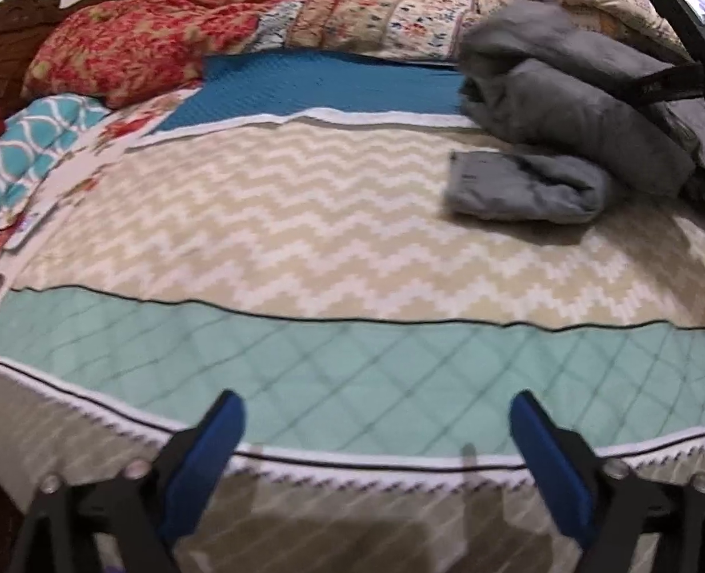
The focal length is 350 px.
Prompt: Out of the spot at (204,139) and the spot at (446,348), which is closer in?
Response: The spot at (446,348)

Prompt: Give an estimate of the distance between the spot at (446,348) and the spot at (204,139). No need to be exact.
Response: 39 cm

Prompt: how far apart the spot at (501,172) and the spot at (295,353)
No need to be exact.
Response: 22 cm

Prompt: Need depth of the spot at (250,253) from the camera. No need to be exact.
Response: 24 cm

Prompt: If you measured from the camera, how much farther would the spot at (501,172) be than the spot at (295,353)? No need to be exact.
Response: 8 cm

